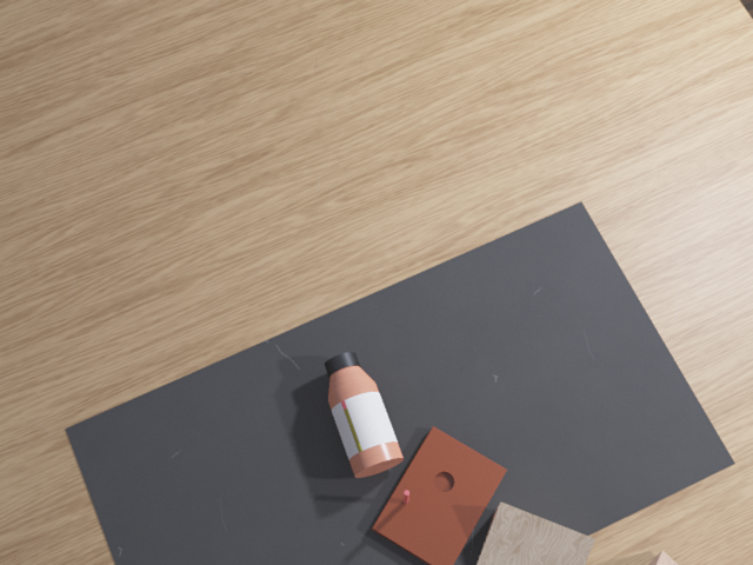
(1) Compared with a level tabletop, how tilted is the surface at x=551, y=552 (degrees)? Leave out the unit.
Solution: 31
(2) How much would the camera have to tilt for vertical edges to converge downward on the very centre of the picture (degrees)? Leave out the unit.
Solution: 21
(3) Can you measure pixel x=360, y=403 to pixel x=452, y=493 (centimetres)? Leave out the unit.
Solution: 11
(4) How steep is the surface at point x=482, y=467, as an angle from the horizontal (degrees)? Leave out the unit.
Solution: 0
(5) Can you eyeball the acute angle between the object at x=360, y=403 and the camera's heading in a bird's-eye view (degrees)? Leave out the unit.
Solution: 19
